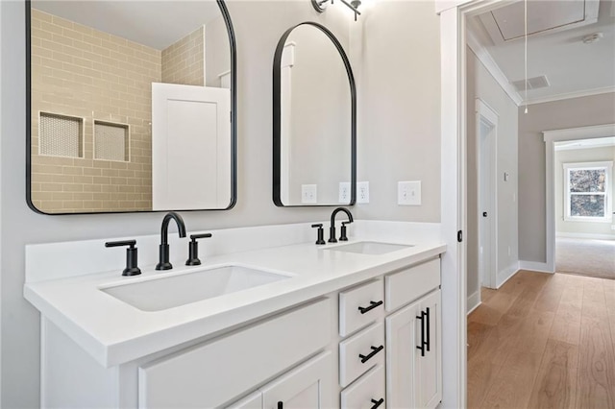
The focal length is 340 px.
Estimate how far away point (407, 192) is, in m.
1.74
